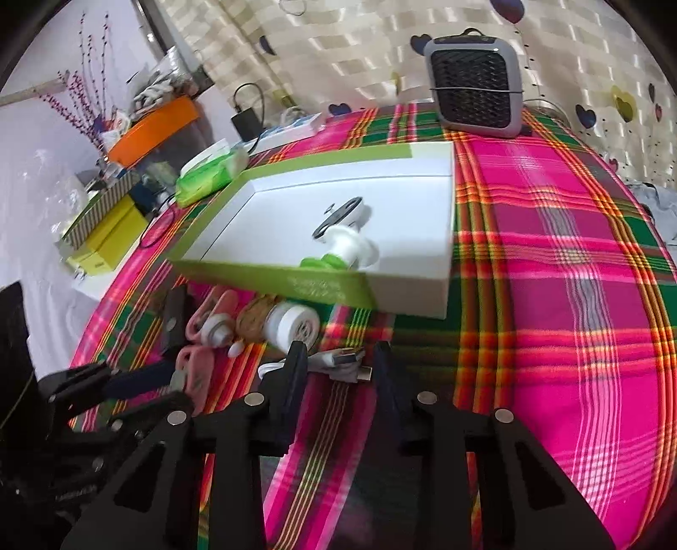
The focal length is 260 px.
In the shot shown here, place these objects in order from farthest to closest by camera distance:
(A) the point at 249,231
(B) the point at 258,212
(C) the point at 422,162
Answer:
(B) the point at 258,212 > (A) the point at 249,231 > (C) the point at 422,162

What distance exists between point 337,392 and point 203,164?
42.9cm

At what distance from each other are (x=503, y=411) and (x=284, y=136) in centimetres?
49.6

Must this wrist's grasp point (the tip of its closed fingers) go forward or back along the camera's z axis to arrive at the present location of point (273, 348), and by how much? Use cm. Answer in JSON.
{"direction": "forward", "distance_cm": 2.6}

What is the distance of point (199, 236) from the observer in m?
0.25

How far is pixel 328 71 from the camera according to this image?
373 millimetres

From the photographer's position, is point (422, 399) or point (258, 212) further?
point (258, 212)

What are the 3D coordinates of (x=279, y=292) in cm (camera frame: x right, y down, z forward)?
(-3.9, 0.6, 17.3)

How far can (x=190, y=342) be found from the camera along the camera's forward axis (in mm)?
164

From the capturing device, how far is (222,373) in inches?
6.13

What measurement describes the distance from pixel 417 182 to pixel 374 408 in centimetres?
18.8

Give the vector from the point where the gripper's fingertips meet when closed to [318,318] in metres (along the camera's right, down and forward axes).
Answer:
(-0.012, -0.017, 0.018)

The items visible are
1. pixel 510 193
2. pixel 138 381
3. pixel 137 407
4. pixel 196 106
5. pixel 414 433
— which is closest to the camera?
pixel 414 433

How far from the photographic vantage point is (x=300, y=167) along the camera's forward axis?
0.26 metres

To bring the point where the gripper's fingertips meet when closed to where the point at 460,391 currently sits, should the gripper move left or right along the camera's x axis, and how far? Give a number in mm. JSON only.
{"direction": "right", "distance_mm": 56}

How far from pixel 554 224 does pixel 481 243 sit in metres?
0.07

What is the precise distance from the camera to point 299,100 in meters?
0.45

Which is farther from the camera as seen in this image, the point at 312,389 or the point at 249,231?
the point at 249,231

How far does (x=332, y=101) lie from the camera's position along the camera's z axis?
437 millimetres

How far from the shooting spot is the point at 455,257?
0.503 feet

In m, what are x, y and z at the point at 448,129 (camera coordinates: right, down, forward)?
(0.147, -0.204, 0.279)

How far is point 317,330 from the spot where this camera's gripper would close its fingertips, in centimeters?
2.5

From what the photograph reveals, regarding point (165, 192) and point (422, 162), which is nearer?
point (422, 162)

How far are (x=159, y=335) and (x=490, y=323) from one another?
0.27 meters

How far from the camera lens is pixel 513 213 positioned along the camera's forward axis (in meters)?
0.16

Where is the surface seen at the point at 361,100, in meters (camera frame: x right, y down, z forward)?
(0.049, -0.364, 0.425)

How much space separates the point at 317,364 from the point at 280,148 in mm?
425
